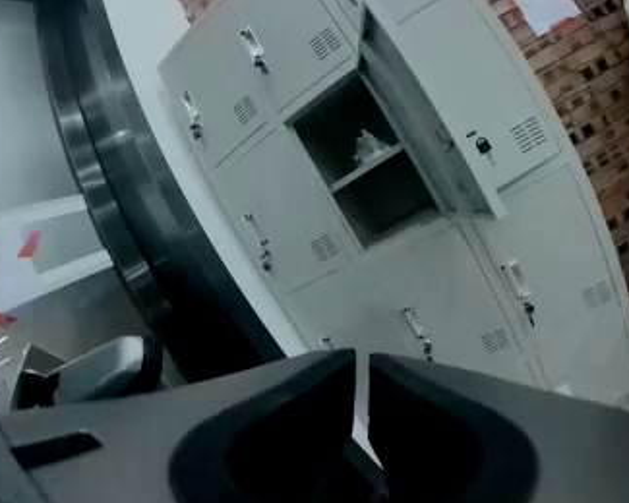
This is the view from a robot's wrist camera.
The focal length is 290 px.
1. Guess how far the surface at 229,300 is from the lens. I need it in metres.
0.824 m.
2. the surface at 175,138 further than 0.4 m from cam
Yes.
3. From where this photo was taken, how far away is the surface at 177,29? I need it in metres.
1.138 m.
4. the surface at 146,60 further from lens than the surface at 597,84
Yes.
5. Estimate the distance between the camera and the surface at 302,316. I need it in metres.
0.938 m.
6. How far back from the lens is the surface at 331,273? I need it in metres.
0.837 m.
